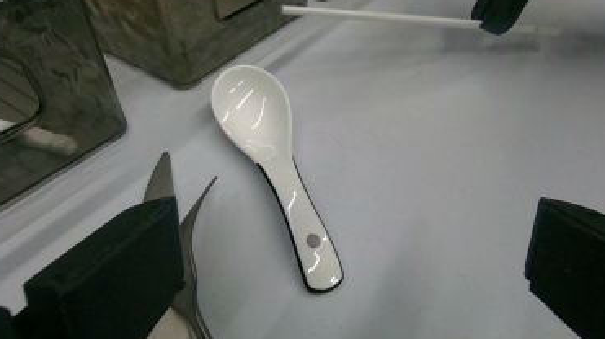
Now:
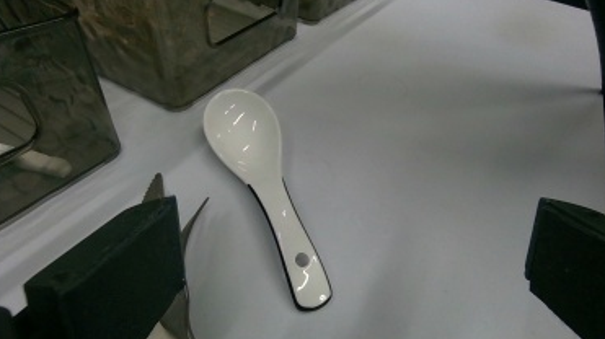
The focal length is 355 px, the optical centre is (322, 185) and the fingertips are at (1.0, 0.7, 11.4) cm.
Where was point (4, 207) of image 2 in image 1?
[10, 185]
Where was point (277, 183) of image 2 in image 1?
[288, 163]
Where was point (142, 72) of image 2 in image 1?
[148, 48]
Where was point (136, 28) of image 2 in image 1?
[141, 2]
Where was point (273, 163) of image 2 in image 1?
[283, 142]
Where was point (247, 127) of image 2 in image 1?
[256, 105]
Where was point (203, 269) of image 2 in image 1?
[211, 250]
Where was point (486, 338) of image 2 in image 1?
[501, 327]
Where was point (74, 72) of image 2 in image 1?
[77, 46]
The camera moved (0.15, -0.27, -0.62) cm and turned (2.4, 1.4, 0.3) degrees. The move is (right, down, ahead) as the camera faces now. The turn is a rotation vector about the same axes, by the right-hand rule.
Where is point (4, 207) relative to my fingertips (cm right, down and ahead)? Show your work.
In image 1: (10, 185)
Lens distortion: small
Without the rotation = (10, 185) rotated by (-2.4, -1.4, -0.3) degrees = (-6, 202)
Disparity in x = -6 − 4 = -10 px
Pixels from centre = -6 − 322 = -328 px
Depth = (focal length × move right − pixels from centre × move ahead) / disparity = (355 × 0.15 − (-328) × (-0.62)) / (-10) = (53.25 − 203.36) / (-10) = -150.11 / (-10) = 15.0 cm
Right of the camera ≈ -13.6 cm
Down from the camera ≈ 0.9 cm
Offset = (right, down, depth) − fingertips = (-13.6, 0.9, 15.0) − (1.0, 0.7, 11.4) = (-14.6, 0.2, 3.6) cm
If I closed now, would that point be between the fingertips? no
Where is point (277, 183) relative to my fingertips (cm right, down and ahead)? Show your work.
In image 1: (288, 163)
Lens distortion: small
Without the rotation = (288, 163) rotated by (-2.4, -1.4, -0.3) degrees = (279, 178)
Disparity in y = 178 − 183 = -5 px, too small to triangulate
Depth by eye ≈ 19.3 cm
Right of the camera = (x − centre x) × depth / focal length = (277 − 322) × 19.3 / 355 = -2.4 cm
Down from the camera = (y − centre y) × depth / focal length = (183 − 185) × 19.3 / 355 = -0.1 cm
Offset = (right, down, depth) − fingertips = (-2.4, -0.1, 19.3) − (1.0, 0.7, 11.4) = (-3.4, -0.8, 7.9) cm
If I closed now, would that point be between the fingertips? no
